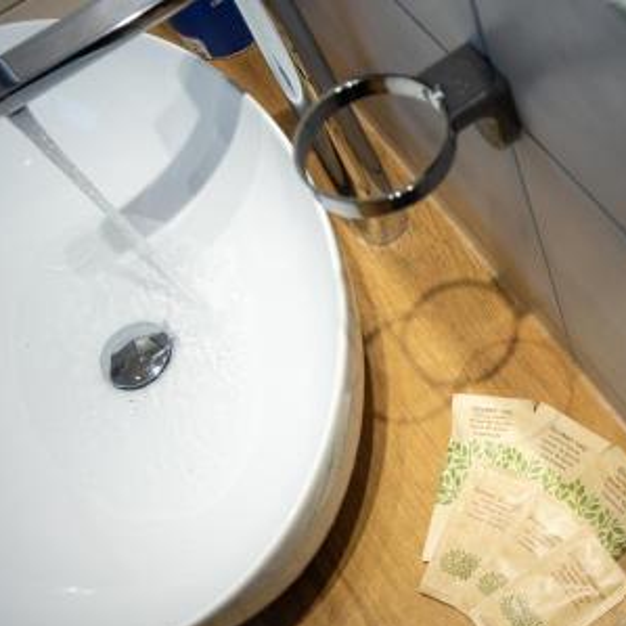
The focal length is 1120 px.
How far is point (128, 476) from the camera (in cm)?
78.4
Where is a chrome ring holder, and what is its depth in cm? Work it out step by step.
Location: (434, 88)
Edge pixels: (300, 174), (507, 82)
Size in pixels = √((507 - 300)² + (174 - 82)²) = 227 px
Actual size ≈ 11.9 cm
Distance = focal length × actual size / size in pixels = 1120 × 11.9 / 227 = 58.7 cm
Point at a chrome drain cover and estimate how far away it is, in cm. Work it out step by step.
Location: (137, 354)
Edge pixels: (107, 375), (168, 333)
Size in pixels = √((168 - 107)² + (375 - 333)²) = 74 px
Actual size ≈ 5.5 cm
Distance = focal length × actual size / size in pixels = 1120 × 5.5 / 74 = 83.2 cm
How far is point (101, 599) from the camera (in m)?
0.725
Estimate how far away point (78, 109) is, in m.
0.843
